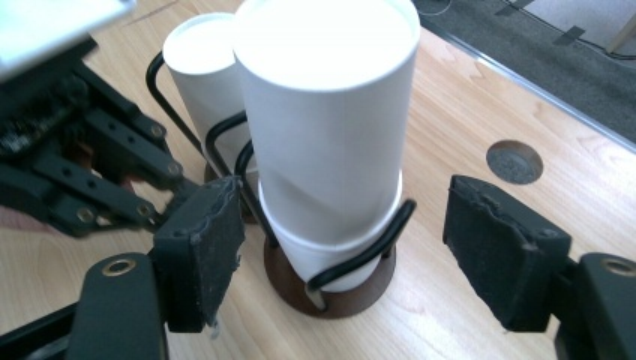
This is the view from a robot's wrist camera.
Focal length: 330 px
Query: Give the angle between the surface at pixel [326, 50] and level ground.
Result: 3°.
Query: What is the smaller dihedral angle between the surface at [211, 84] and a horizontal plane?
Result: 78°.
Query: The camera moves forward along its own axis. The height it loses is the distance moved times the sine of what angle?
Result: 60°.
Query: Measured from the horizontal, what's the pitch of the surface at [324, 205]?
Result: 76°.
